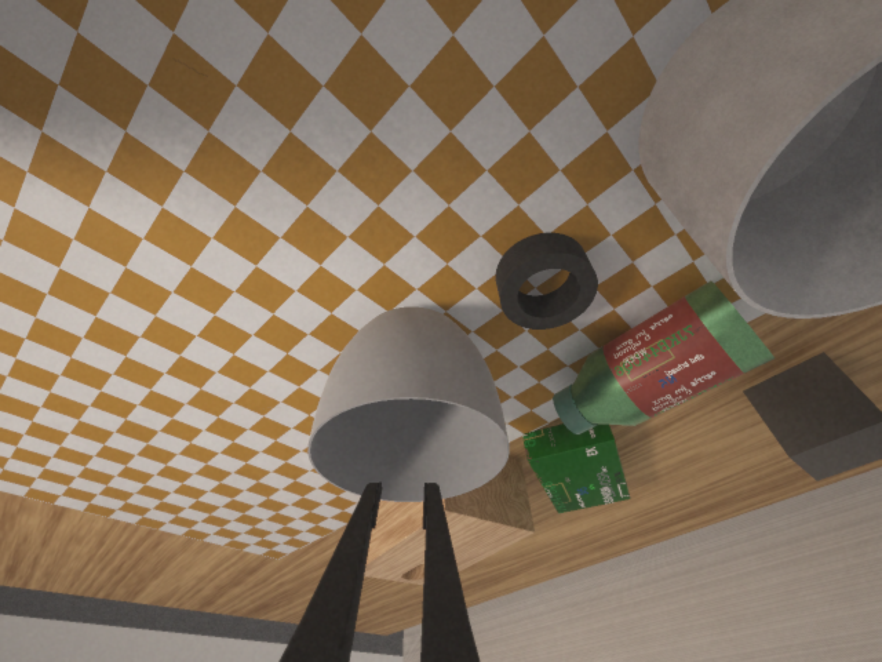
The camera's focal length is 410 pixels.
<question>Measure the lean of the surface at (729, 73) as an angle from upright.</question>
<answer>2°.</answer>
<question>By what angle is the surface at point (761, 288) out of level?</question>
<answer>89°.</answer>
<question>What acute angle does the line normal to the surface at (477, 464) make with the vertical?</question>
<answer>88°.</answer>
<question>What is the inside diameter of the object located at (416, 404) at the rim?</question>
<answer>3.8 inches.</answer>
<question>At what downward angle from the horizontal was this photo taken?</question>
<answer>46°.</answer>
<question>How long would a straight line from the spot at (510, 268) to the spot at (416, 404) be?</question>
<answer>4.7 inches.</answer>
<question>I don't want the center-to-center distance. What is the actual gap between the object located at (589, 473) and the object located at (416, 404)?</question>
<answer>3.5 inches.</answer>
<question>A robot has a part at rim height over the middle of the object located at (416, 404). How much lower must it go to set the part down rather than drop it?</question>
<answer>2.8 inches.</answer>
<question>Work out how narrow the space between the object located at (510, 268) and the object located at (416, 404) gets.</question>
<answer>0.9 inches.</answer>
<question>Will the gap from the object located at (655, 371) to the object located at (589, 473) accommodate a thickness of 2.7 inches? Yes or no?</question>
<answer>No.</answer>
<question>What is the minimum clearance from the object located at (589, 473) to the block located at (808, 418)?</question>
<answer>3.9 inches.</answer>
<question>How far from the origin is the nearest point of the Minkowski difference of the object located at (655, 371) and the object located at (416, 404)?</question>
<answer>2.0 inches.</answer>
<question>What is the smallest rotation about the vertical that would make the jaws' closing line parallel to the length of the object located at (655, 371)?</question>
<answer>48°.</answer>
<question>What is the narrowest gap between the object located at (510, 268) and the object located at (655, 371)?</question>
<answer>1.4 inches.</answer>
